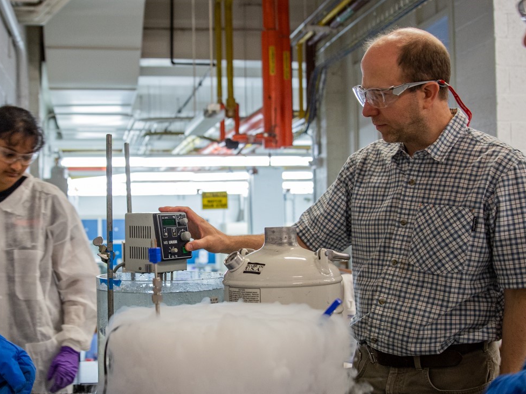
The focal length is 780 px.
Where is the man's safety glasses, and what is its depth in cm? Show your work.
Pixel: (385, 93)
Edges: (356, 98), (444, 83)
Size in the image = √((444 − 356)² + (98 − 83)²) = 89 px
Real size ≈ 16.0 cm
Distance = focal length × real size ÷ size in the image = 780 × 16.0 ÷ 89 = 140.2 cm
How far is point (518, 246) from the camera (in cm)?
131.0
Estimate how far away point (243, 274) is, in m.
1.218
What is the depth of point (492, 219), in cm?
134.4
